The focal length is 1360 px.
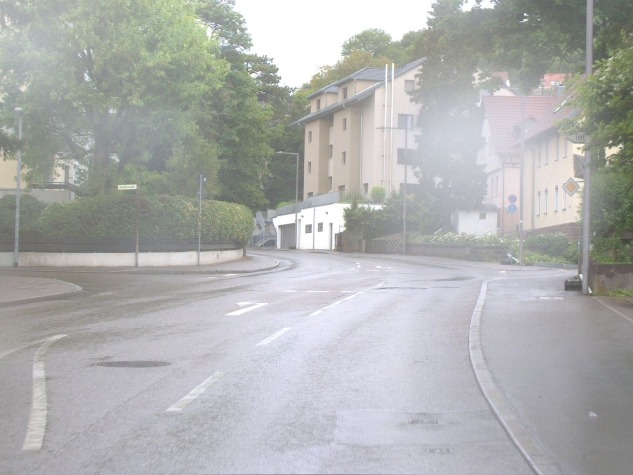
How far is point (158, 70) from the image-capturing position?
1794 inches

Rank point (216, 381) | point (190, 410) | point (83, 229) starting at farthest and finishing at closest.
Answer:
1. point (83, 229)
2. point (216, 381)
3. point (190, 410)

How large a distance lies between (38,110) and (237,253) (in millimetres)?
12647

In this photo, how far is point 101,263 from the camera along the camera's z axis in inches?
1744

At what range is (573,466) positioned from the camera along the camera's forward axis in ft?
27.5

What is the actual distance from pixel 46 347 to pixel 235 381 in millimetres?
4437

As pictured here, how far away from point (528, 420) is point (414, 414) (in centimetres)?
111

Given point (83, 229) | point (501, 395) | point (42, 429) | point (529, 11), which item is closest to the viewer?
point (42, 429)

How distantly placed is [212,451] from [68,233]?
3606 cm

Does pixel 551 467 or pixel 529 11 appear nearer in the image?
pixel 551 467

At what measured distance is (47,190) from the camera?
52.3 m

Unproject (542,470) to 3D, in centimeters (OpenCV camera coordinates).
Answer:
(137, 140, 824)

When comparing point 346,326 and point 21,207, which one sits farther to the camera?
point 21,207

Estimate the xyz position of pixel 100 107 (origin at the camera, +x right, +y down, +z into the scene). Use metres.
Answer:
(-7.31, -4.37, 45.78)

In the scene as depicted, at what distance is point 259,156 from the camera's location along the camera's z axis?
7262cm

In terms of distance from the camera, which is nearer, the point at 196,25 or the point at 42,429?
the point at 42,429

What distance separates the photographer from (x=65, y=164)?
47.8 meters

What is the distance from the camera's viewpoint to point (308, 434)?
31.7 ft

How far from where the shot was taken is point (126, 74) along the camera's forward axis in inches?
2002

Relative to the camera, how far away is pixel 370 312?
23.2 metres

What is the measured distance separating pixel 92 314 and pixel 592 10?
18.3 metres

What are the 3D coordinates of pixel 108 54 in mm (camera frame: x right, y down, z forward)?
(-6982, -6107, 45486)

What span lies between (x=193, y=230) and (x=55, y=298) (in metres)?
19.2
